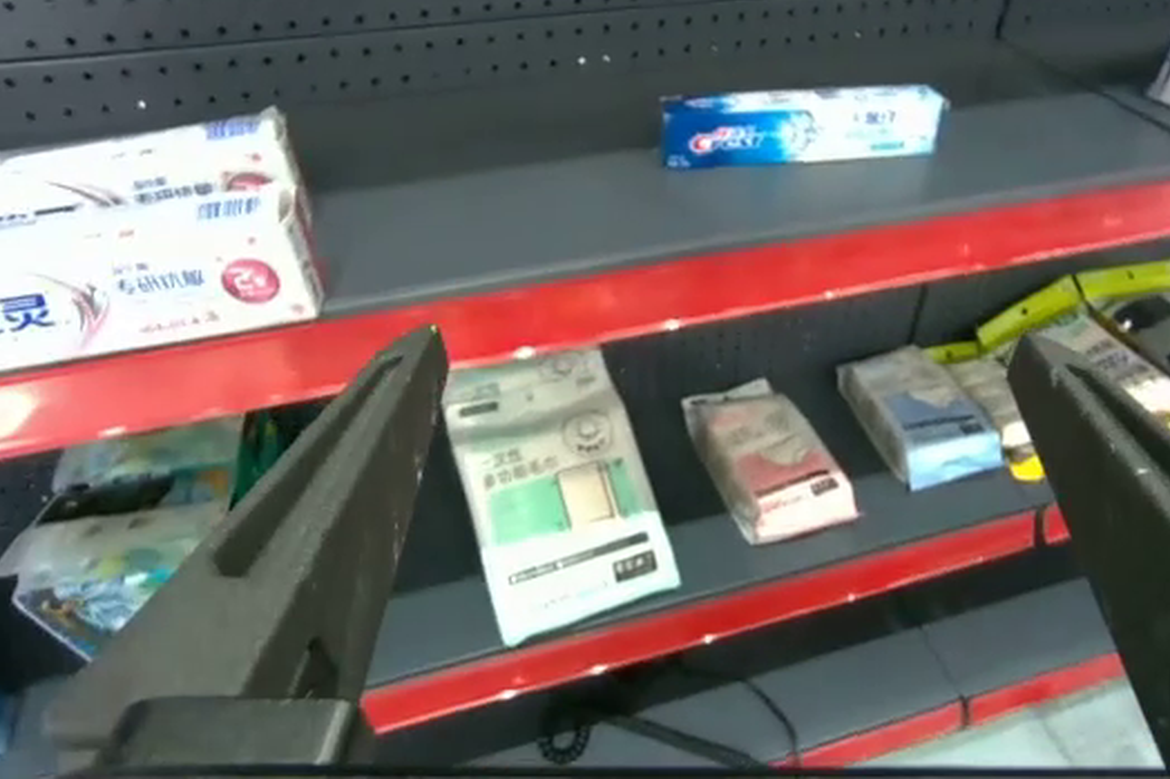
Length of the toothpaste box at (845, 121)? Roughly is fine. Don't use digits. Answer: eight inches
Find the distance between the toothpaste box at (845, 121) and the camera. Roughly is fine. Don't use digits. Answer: twenty-one inches
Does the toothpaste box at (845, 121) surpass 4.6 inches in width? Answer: no
